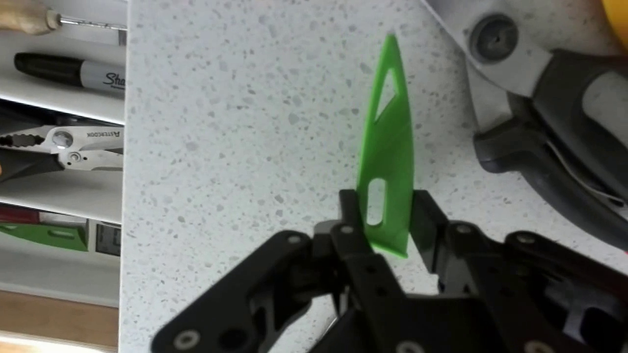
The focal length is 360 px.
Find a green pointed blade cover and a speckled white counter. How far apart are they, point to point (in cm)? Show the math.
Green pointed blade cover: at (392, 146), depth ≈ 15.5 cm
Speckled white counter: at (236, 146), depth ≈ 17.3 cm
Difference in the image plane ≈ 7.1 cm
Depth difference = 17.3 − 15.5 = 1.8 cm
Straight-line distance = √(difference in the image plane² + depth difference²) = √(7.1² + 1.8²) = 7.3 cm
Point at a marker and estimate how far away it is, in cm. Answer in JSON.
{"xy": [69, 70], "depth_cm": 29.1}
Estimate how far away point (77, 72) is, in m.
0.292
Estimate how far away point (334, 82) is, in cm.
16.2
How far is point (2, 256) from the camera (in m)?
0.362
